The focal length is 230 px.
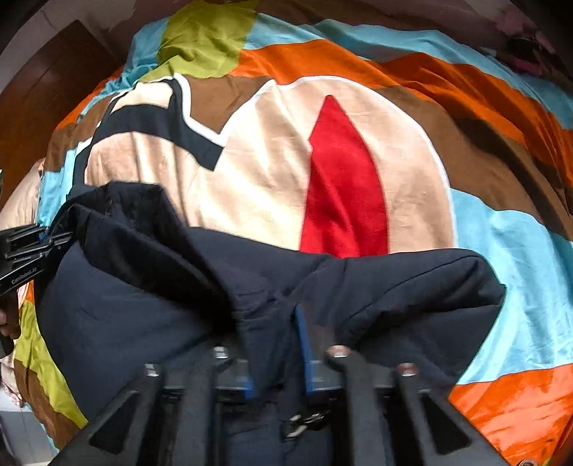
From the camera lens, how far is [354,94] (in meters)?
0.259

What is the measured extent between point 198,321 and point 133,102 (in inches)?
14.21

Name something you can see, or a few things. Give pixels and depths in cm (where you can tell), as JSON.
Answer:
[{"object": "brown wooden door", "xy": [42, 85]}, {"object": "bedspread", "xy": [276, 159], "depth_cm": 23.3}, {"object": "jacket", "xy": [135, 296]}]

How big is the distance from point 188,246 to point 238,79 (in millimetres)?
284

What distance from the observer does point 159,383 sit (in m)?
0.051

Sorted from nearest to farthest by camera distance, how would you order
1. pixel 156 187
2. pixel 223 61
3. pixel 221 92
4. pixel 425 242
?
pixel 156 187 < pixel 425 242 < pixel 221 92 < pixel 223 61

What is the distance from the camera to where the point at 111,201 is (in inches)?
5.20

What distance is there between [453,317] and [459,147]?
23.1 centimetres

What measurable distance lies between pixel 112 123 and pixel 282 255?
0.369 metres

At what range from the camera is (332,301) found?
4.73 inches

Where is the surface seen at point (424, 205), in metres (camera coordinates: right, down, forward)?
(0.134, -0.029, 0.192)

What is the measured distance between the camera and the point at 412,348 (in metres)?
0.105

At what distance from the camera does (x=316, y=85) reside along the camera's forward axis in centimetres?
28.3

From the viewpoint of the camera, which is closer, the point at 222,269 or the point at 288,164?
the point at 222,269

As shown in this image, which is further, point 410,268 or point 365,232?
point 365,232

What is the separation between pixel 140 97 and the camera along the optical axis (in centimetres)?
26.1

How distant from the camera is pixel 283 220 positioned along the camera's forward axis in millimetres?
218

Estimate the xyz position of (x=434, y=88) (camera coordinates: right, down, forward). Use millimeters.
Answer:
(233, -232, 248)
